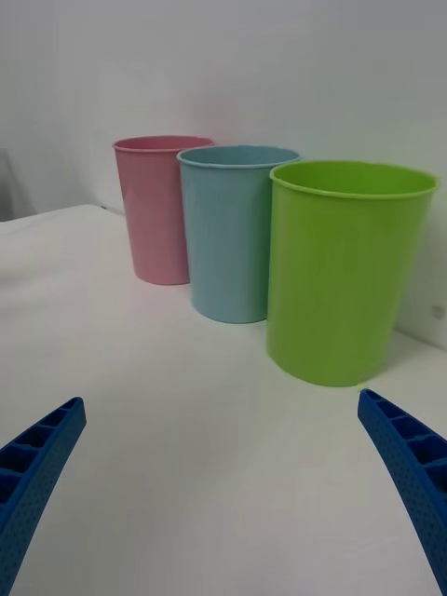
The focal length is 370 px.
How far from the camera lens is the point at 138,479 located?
326 millimetres

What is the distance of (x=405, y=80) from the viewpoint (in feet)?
1.296

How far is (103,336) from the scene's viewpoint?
51.0 cm

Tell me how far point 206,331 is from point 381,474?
0.276 meters

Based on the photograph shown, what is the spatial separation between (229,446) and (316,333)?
0.481 feet

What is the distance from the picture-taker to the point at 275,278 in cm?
41.1

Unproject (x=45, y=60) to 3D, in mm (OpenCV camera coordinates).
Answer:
(-456, -628, 946)

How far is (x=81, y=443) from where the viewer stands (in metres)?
0.358

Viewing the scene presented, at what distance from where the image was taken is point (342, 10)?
413 millimetres

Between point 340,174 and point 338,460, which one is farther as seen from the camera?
point 340,174

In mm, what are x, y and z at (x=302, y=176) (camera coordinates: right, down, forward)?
(98, -147, 433)

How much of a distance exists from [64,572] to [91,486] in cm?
6.6

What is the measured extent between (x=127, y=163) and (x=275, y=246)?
282mm

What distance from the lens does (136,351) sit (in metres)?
0.481

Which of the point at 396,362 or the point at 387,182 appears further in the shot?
the point at 396,362

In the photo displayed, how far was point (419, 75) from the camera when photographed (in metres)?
0.385

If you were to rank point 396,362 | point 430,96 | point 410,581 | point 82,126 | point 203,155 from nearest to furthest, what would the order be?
point 410,581
point 430,96
point 396,362
point 203,155
point 82,126

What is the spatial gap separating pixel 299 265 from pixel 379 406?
0.244 m

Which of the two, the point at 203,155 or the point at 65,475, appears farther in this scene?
the point at 203,155

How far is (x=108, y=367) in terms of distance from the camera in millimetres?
454

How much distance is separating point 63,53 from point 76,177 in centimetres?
31.2

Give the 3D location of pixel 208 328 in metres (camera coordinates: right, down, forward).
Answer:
(-0.016, 0.039, 0.524)

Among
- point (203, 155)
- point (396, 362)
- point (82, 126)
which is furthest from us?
point (82, 126)
